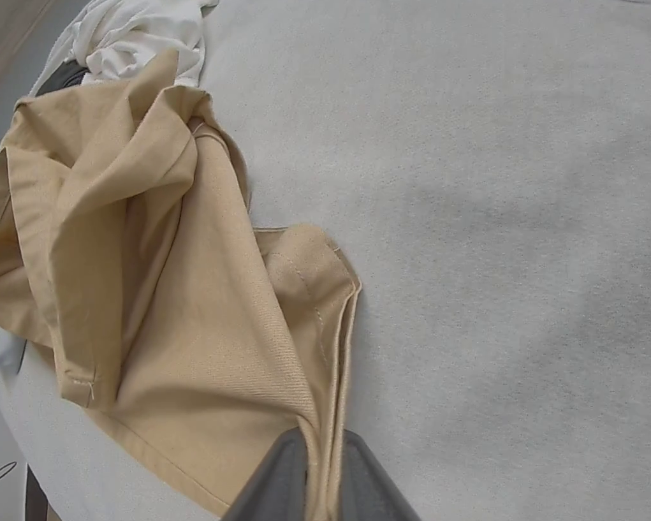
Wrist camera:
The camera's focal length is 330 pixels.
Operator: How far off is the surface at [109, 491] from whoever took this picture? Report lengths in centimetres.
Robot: 16.4 cm
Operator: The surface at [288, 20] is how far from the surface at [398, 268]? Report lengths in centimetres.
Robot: 21.1 cm
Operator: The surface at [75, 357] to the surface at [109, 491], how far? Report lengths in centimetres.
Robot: 12.4 cm
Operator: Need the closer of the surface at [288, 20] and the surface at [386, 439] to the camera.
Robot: the surface at [386, 439]
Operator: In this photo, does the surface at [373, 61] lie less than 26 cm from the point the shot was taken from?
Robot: yep
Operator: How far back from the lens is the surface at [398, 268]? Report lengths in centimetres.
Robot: 13.6 cm
